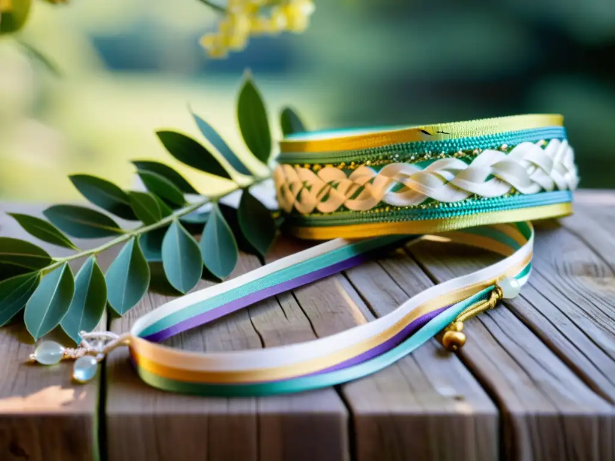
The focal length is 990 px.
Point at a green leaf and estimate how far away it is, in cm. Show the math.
Position in the image: (254, 122)
Edges: (246, 79), (263, 162)
Apparent size = sqrt((263 - 246)^2 + (162 - 79)^2) = 85 px
Real size ≈ 2.7 cm
Distance from the camera = focal length * real size / apparent size = 990 * 2.7 / 85 = 31.4 cm
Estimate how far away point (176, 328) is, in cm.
24.3
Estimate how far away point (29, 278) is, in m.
0.25
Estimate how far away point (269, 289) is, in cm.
26.2
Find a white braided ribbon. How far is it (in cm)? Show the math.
Position in the image: (429, 179)
Edges: (278, 194), (573, 167)
Apparent size = sqrt((573 - 278)^2 + (194 - 167)^2) = 296 px
Real size ≈ 8.4 cm
Distance from the camera = focal length * real size / apparent size = 990 * 8.4 / 296 = 28.1 cm
